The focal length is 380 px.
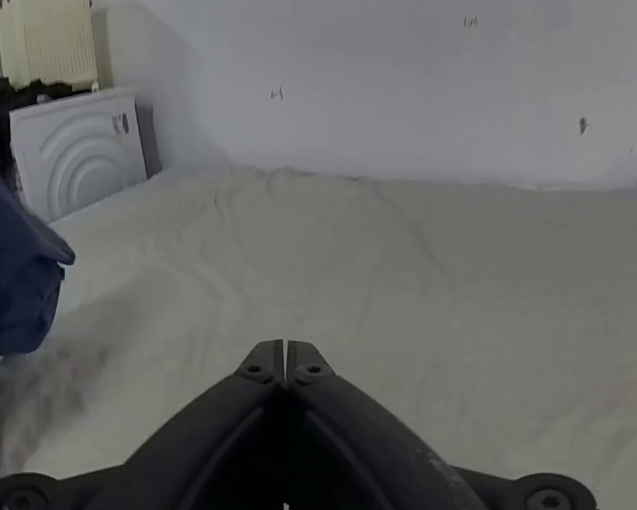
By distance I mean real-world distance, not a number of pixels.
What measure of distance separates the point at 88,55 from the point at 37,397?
1.458m

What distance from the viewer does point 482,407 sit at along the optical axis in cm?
38.1

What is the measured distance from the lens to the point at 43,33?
1.011 meters

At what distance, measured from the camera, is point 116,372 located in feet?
1.460

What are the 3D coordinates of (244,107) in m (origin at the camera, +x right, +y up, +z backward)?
(-0.263, 0.521, -1.264)

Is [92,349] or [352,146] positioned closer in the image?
[92,349]

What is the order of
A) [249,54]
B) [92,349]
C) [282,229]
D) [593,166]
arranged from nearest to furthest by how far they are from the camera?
[92,349], [282,229], [593,166], [249,54]

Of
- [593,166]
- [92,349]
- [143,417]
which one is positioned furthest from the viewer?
[593,166]

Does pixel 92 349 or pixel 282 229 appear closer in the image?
pixel 92 349

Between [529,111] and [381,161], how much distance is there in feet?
1.590

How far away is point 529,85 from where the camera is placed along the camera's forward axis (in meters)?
0.890

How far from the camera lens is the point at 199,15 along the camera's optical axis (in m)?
1.152

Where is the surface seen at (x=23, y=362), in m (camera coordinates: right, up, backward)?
(-0.419, -0.180, -0.435)

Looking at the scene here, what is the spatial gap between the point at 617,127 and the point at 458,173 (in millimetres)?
517

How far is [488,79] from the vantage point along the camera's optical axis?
928 millimetres

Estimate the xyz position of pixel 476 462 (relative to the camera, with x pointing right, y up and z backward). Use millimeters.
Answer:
(153, -208, -323)

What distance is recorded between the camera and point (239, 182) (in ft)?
3.695

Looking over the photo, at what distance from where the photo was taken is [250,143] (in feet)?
4.340

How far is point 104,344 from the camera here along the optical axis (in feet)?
1.609

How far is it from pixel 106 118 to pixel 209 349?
1111mm

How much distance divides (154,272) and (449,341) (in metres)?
0.514

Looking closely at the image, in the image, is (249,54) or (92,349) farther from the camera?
(249,54)

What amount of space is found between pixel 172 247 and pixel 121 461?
492 millimetres
